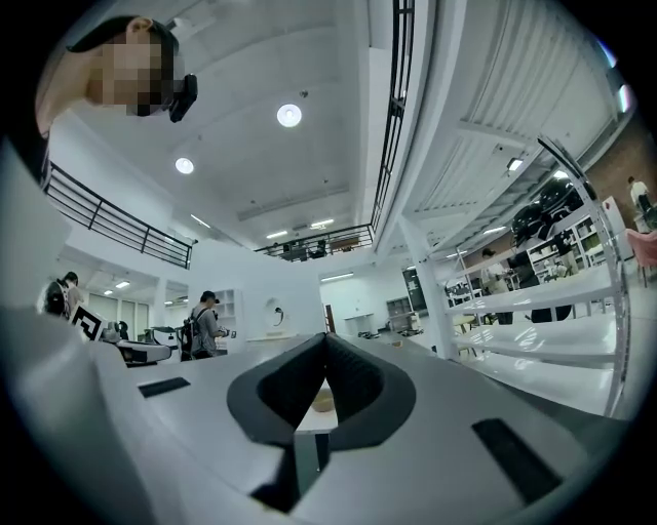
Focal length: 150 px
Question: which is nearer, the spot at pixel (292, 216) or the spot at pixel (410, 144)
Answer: spot at pixel (410, 144)

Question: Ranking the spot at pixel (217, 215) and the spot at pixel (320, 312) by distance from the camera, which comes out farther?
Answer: spot at pixel (217, 215)

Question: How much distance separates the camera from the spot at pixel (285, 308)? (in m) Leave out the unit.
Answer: 3.18

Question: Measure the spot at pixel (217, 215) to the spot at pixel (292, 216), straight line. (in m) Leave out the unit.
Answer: 3.64

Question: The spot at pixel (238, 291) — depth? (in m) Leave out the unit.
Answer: 3.31

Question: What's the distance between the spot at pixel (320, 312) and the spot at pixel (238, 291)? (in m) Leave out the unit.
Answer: 1.99

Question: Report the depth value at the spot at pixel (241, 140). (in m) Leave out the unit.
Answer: 3.66

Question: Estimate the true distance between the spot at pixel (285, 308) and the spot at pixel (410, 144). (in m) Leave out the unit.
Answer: 3.52

